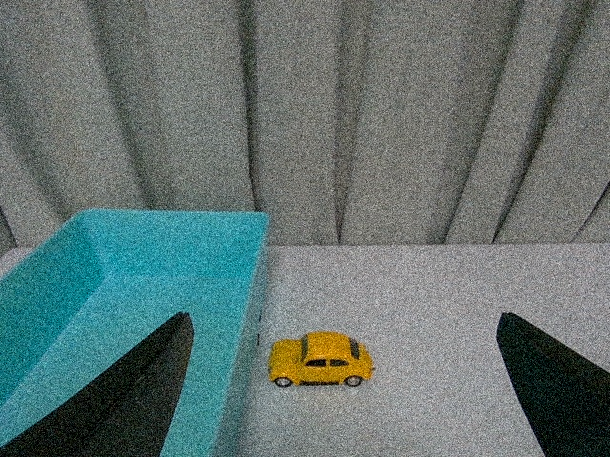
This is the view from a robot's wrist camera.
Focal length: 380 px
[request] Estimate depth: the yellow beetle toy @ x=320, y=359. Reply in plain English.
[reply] Somewhere near 35.5 centimetres.
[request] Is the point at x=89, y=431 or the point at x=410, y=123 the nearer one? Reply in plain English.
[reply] Pretty sure it's the point at x=89, y=431.
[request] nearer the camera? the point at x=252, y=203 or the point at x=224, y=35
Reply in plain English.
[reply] The point at x=224, y=35 is the nearer one.
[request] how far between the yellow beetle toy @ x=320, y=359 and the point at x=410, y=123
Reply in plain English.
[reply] It's about 30.1 centimetres.
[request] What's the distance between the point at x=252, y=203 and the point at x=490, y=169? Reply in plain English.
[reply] My estimate is 32.5 centimetres.
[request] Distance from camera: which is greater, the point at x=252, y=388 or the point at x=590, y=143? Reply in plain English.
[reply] I think the point at x=590, y=143.
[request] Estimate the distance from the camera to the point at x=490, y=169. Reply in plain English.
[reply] About 50.5 centimetres.
